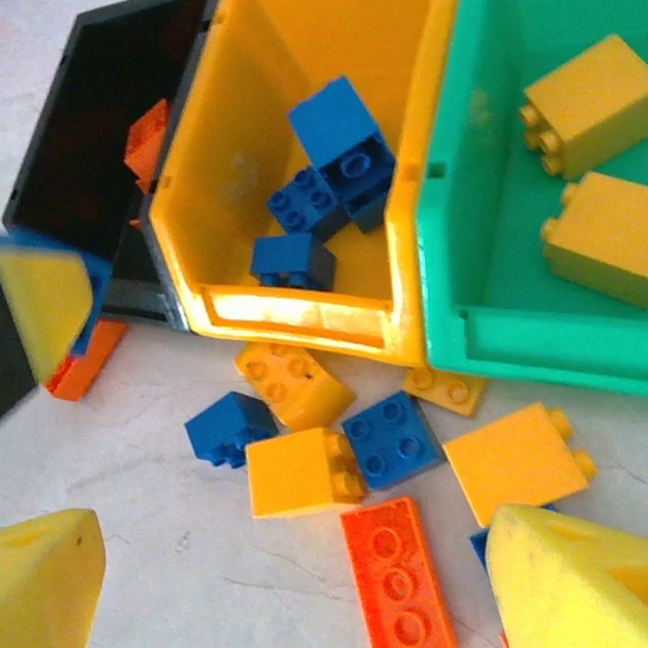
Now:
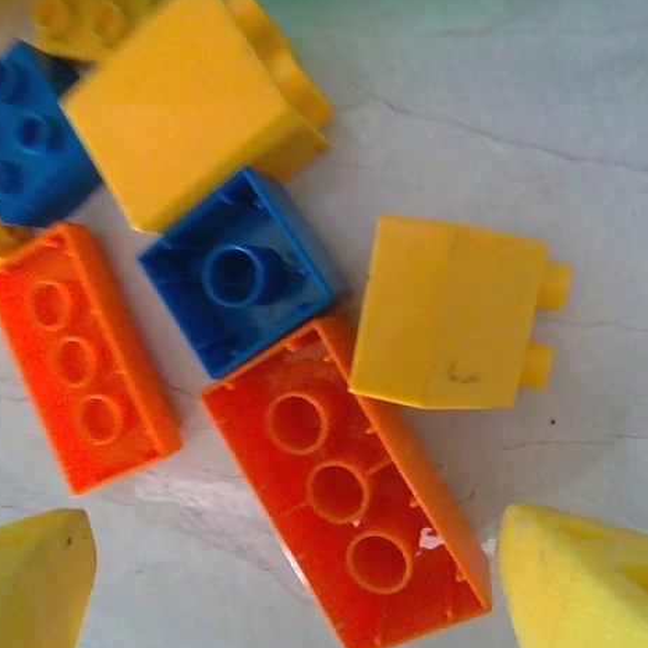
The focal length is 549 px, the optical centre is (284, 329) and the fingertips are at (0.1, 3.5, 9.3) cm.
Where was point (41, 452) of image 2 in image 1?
[342, 640]
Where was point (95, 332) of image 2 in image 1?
[417, 570]
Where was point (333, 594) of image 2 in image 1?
out of view
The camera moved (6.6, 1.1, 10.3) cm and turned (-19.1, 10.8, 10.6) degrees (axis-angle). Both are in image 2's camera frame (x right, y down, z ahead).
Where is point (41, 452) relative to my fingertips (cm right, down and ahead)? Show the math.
Same point in image 1: (342, 640)
Lens distortion: small
Corrected for the turn = (342, 640) rotated by (19.1, -10.8, -10.6) degrees = (271, 424)
Shift in x = 271 - 41 = 230 px
Pixels from centre = 271 - 284 = -13 px
Depth = (focal length × move right - pixels from centre × move ahead) / shift = (549 × 6.6 - (-13) × 10.3) / 230 = (3623.4 - (-133.9)) / 230 = 3757.3 / 230 = 16.3 cm
Right of the camera = (x - centre x) × depth / focal length = (41 - 284) × 16.3 / 549 = -7.2 cm
Down from the camera = (y - centre y) × depth / focal length = (452 - 329) × 16.3 / 549 = 3.7 cm
From the fingertips = (right, down, depth) - fingertips = (-7.2, 3.7, 16.3) - (0.1, 3.5, 9.3) = (-7.3, 0.2, 7.0) cm
If I closed now, would that point be between the fingertips? no
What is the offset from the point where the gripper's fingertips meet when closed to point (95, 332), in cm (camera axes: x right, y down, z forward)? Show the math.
Same point in image 1: (417, 570)
Lens distortion: small
Corrected for the turn = (417, 570) rotated by (19.1, -10.8, -10.6) degrees = (326, 354)
Shift in x = 326 - 95 = 231 px
Pixels from centre = 326 - 284 = 42 px
Depth = (focal length × move right - pixels from centre × move ahead) / shift = (549 × 6.6 - 42 × 10.3) / 231 = (3623.4 - 432.6) / 231 = 3190.8 / 231 = 13.8 cm
Right of the camera = (x - centre x) × depth / focal length = (95 - 284) × 13.8 / 549 = -4.8 cm
Down from the camera = (y - centre y) × depth / focal length = (332 - 329) × 13.8 / 549 = 0.1 cm
From the fingertips = (right, down, depth) - fingertips = (-4.8, 0.1, 13.8) - (0.1, 3.5, 9.3) = (-4.9, -3.4, 4.5) cm
If I closed now, would that point be between the fingertips? no
